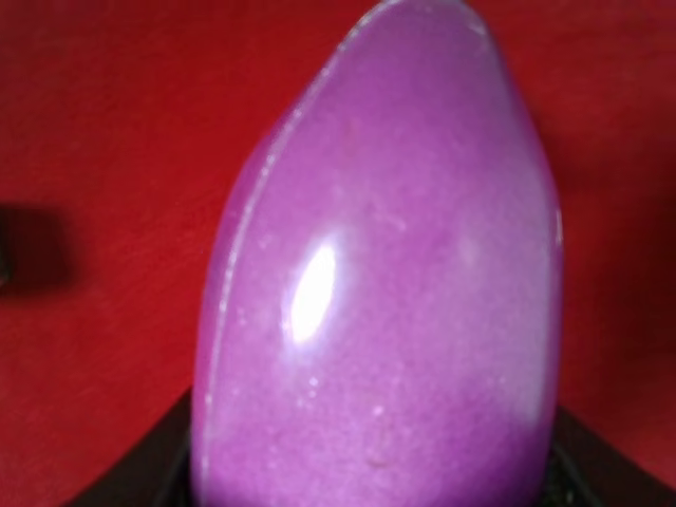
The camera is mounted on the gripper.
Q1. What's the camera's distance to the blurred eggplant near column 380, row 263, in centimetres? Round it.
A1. 7 cm

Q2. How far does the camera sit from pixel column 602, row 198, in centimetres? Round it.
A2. 30 cm

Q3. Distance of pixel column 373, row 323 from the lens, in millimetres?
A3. 69 mm

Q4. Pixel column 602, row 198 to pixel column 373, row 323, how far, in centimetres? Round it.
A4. 26 cm

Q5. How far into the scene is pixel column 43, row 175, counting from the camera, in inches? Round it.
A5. 12 in

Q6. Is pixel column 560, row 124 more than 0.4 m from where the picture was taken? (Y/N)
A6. N

